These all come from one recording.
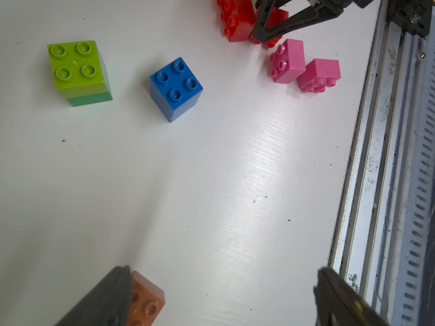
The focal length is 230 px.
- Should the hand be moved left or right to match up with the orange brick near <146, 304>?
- Left
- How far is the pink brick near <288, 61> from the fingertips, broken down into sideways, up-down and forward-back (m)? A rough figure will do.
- Right by 0.07 meters, up by 0.05 meters, forward by 0.18 meters
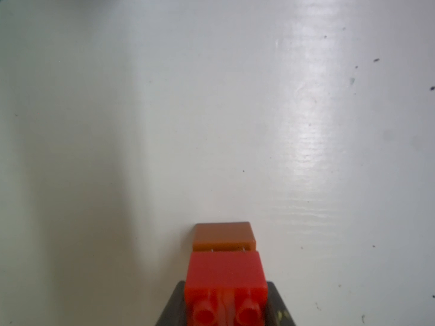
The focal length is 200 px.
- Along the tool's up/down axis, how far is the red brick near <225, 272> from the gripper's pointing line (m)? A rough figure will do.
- Up by 0.02 meters
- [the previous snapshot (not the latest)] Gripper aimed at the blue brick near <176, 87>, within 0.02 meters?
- No
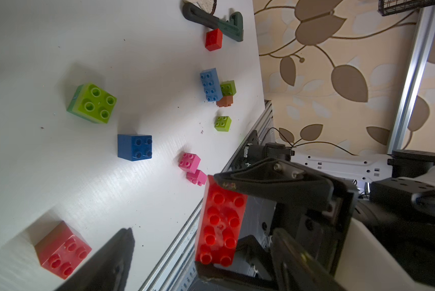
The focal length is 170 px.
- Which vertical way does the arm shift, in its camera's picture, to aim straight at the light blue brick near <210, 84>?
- Up
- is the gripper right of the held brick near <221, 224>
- No
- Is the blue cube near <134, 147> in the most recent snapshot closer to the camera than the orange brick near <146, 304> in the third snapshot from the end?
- No
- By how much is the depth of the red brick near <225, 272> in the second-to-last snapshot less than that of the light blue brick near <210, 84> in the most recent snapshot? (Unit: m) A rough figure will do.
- 0.29 meters
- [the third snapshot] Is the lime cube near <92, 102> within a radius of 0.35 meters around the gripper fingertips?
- Yes
